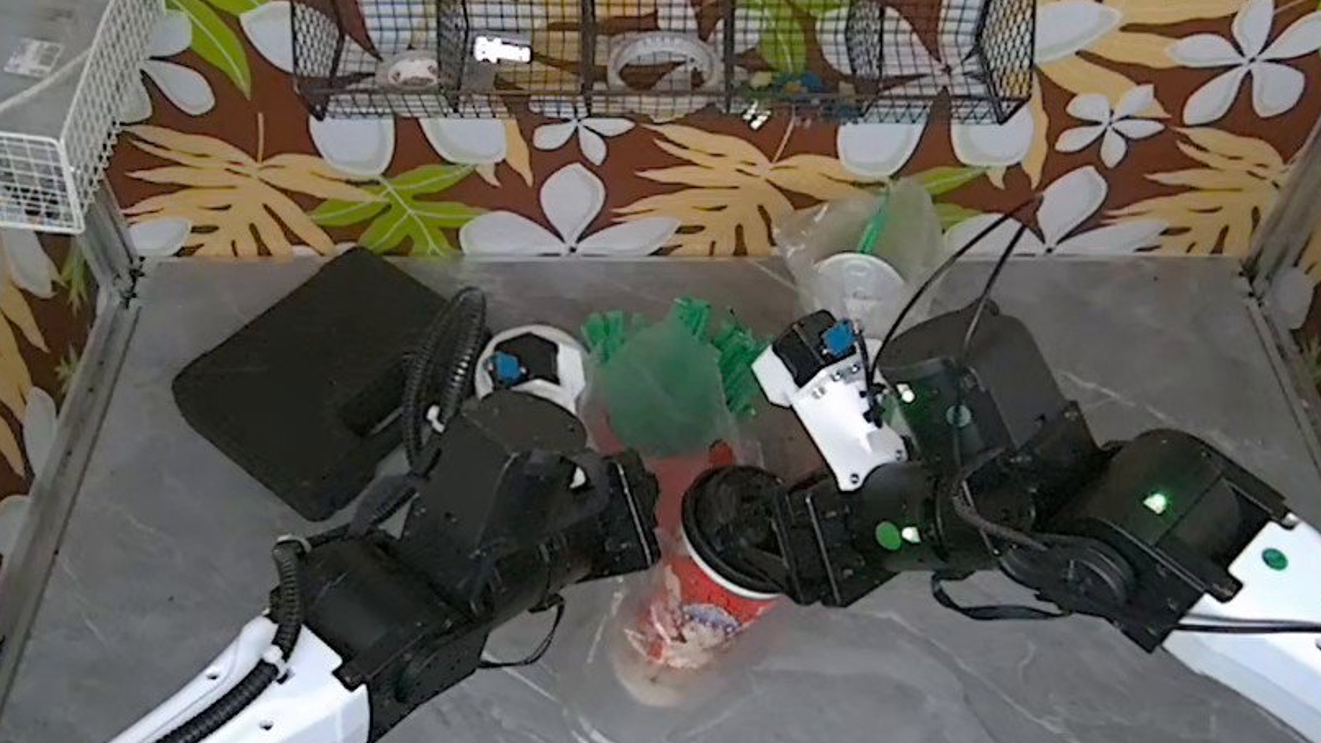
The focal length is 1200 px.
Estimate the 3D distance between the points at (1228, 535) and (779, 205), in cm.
76.5
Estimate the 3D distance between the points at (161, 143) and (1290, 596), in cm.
103.6
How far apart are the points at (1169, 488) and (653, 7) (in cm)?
65.3
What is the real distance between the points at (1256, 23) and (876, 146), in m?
0.340
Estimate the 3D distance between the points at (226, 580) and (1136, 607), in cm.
74.9
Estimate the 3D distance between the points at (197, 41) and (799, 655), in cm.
74.4
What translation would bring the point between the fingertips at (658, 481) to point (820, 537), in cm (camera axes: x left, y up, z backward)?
-7.9, -1.6, 16.0
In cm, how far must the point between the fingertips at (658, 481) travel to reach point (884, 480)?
19.3
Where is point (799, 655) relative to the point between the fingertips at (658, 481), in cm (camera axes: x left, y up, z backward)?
-11.7, -15.4, -18.7
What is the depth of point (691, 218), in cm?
123.3
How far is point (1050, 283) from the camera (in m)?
1.233
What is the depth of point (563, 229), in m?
1.244
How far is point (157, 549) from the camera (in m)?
1.020
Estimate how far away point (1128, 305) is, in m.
1.209
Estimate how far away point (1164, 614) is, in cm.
48.8
